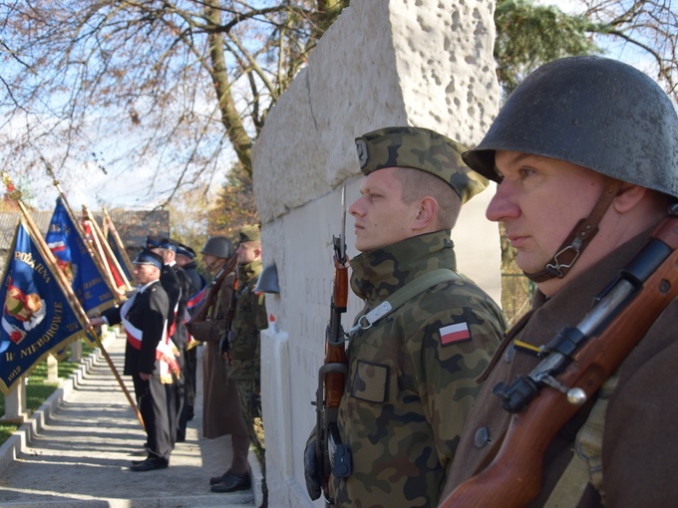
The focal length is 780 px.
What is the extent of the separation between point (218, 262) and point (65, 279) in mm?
1677

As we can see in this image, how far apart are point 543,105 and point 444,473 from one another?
1.20 metres

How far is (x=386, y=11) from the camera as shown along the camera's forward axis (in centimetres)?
278

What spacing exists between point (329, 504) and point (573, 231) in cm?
154

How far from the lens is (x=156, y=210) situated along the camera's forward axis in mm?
13347

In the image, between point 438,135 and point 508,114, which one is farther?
point 438,135

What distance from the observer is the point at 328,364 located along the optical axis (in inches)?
99.4

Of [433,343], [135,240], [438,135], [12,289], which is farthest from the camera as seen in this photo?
[135,240]

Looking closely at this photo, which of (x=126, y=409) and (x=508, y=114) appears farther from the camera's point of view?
(x=126, y=409)

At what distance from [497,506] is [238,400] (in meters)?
6.44

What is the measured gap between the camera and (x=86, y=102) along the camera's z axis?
37.3 ft

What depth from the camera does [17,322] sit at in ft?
28.7

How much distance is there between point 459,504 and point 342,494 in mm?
1217

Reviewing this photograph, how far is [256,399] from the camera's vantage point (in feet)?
21.7

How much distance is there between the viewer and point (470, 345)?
2157 mm

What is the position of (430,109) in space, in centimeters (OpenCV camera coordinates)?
(32, -51, 278)

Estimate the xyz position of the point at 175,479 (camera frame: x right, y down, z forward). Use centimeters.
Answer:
(-154, 213, 743)

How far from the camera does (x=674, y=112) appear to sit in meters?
1.41

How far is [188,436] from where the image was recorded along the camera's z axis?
9.70 m

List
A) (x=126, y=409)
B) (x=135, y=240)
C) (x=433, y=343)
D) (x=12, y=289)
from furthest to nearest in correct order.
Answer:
(x=135, y=240)
(x=126, y=409)
(x=12, y=289)
(x=433, y=343)

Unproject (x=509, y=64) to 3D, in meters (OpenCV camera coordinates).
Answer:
(2.02, -2.24, 9.20)

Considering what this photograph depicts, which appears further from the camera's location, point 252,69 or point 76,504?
point 252,69

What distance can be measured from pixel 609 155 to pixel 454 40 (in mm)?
1723
